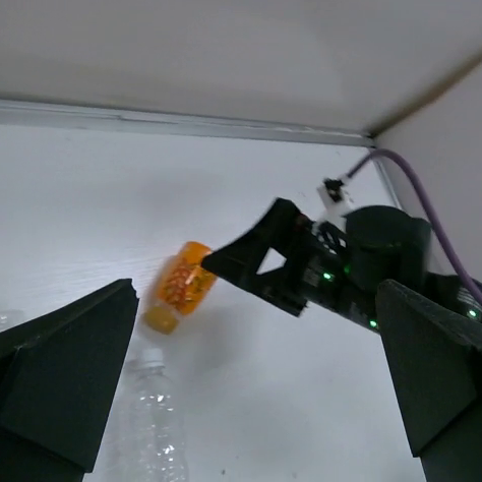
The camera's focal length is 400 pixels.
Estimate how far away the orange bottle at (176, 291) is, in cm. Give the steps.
Physical size ≈ 12.1 cm
Endpoints: (150, 328), (208, 247)
Size in the image = √((208 - 150)² + (328 - 247)²) = 100 px
Distance = focal length · physical size / size in the image = 400 · 12.1 / 100 = 48.4 cm
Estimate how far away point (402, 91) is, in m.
0.834
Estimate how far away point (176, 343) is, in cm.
51.4
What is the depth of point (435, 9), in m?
0.618
